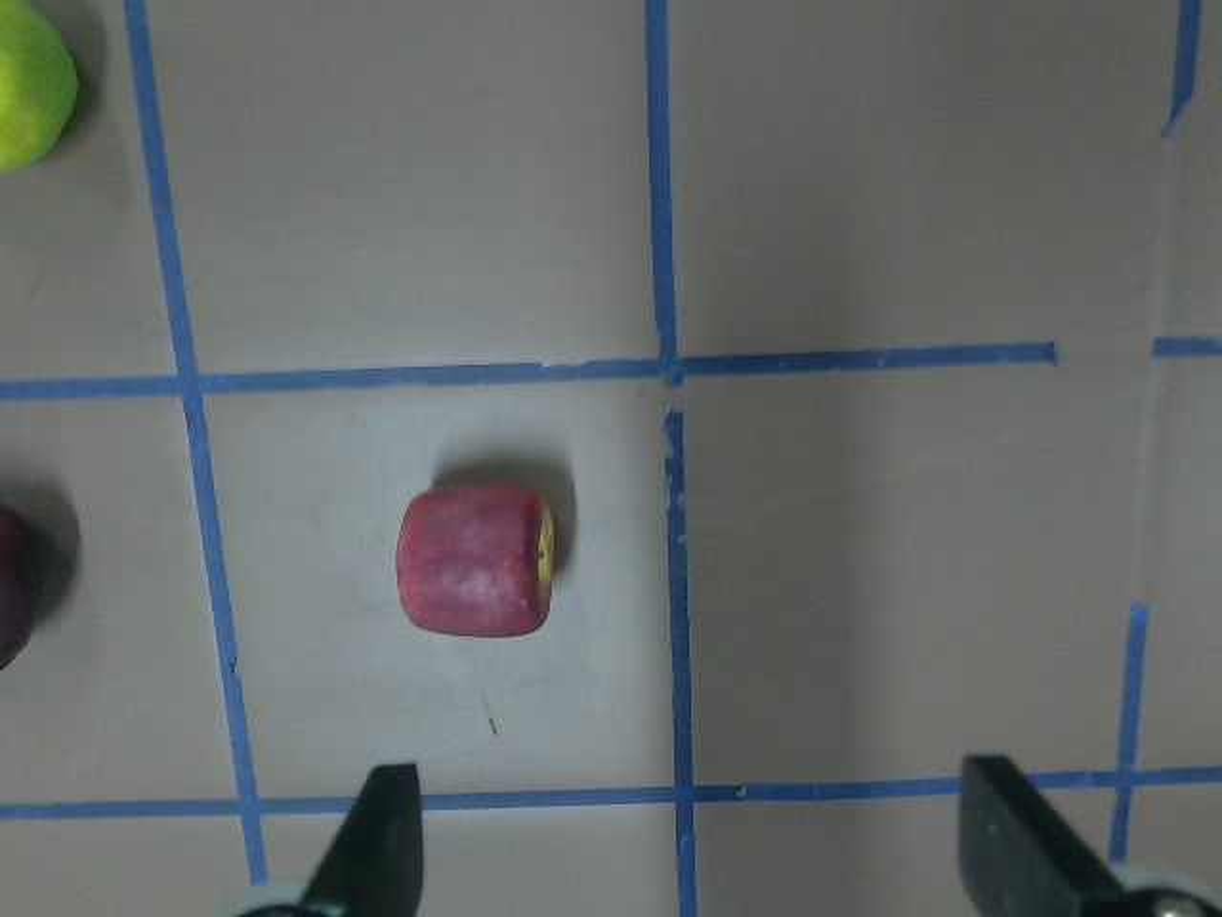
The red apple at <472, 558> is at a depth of 398 millimeters.
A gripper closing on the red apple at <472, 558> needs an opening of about 70 millimeters.
